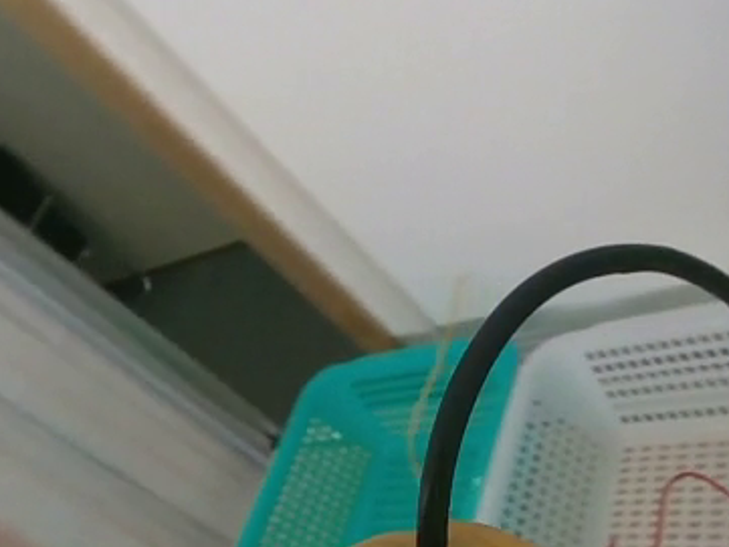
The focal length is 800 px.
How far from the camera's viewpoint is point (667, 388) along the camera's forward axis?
0.603m

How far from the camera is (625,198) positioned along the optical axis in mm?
600

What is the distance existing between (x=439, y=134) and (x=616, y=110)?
144mm

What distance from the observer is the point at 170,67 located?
69.2 centimetres

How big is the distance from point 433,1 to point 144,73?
0.960ft

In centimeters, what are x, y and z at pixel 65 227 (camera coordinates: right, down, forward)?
(-147.3, -23.0, 407.3)

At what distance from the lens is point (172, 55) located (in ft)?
2.225

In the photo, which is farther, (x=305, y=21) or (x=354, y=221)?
(x=354, y=221)

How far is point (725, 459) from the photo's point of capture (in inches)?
22.65

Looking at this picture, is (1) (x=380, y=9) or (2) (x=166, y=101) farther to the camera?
(2) (x=166, y=101)

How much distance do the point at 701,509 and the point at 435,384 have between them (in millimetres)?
259

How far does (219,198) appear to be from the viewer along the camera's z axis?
2.643ft

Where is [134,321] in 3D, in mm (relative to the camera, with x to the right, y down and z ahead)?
(-261, 55, 930)

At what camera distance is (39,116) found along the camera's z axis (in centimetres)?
347.3

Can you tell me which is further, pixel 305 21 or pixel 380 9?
pixel 305 21

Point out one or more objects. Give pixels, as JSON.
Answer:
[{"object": "thin black wire", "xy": [639, 261]}]

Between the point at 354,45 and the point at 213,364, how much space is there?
8.894ft

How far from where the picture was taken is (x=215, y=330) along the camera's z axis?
3.375 m
